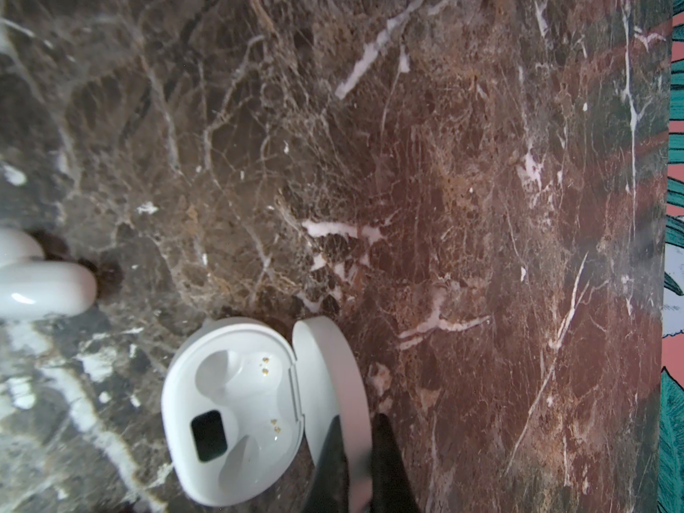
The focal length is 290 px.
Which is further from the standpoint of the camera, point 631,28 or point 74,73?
point 631,28

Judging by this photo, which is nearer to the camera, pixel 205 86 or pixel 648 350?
pixel 205 86

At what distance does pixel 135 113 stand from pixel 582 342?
1.037 ft

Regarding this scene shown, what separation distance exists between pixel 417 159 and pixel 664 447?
50.0 centimetres

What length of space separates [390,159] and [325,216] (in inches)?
1.71

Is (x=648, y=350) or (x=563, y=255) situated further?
(x=648, y=350)

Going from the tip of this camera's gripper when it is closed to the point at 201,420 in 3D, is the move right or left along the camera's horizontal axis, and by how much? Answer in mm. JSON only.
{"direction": "left", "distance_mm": 48}

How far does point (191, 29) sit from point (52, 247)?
0.260 feet

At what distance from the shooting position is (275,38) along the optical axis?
0.115 metres

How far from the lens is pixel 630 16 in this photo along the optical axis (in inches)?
9.42

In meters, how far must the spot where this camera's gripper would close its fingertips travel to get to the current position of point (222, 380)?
0.045

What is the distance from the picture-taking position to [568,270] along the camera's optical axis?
21.3 centimetres

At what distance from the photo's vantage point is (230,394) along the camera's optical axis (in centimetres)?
9.7

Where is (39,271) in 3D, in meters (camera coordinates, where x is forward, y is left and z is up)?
(0.080, 0.079, -0.004)

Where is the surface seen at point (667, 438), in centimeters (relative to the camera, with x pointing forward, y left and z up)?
(33.5, -41.2, -21.5)

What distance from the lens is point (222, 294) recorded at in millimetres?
110

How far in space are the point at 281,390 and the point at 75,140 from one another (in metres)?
0.097

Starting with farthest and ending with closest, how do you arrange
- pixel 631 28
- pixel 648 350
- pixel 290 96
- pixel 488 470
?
pixel 648 350, pixel 631 28, pixel 488 470, pixel 290 96

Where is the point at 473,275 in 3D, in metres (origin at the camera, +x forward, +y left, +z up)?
(0.167, -0.079, -0.011)

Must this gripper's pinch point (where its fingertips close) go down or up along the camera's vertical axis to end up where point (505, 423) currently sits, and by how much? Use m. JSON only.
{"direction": "down", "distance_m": 0.052}

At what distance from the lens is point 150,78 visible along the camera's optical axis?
0.324ft

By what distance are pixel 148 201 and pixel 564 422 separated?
0.306m

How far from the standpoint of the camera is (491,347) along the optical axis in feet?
0.580

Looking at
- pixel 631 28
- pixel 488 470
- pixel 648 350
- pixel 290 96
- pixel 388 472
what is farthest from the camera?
pixel 648 350

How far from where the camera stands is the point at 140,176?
0.098m

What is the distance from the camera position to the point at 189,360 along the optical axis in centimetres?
8.9

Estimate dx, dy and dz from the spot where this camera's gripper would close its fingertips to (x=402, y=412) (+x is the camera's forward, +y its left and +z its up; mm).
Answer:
(55, -28, -24)
